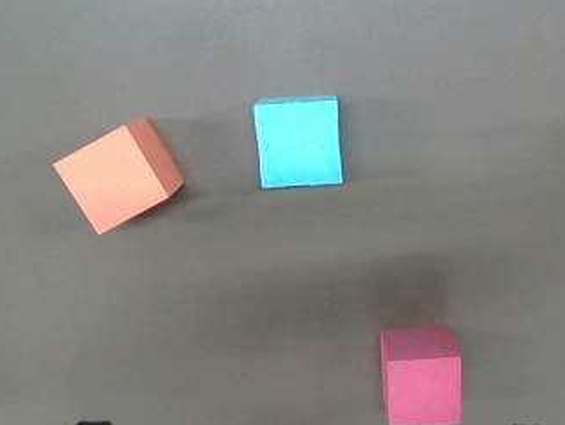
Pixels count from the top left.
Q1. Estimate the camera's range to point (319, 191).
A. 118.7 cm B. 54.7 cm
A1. B

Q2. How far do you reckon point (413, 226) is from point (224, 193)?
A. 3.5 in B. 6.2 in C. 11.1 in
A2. B

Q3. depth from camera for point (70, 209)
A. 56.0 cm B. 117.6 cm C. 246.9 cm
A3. A

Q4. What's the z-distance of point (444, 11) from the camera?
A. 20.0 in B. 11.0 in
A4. A

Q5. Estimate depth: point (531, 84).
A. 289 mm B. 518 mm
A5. B

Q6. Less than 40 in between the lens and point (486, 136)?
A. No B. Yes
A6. B

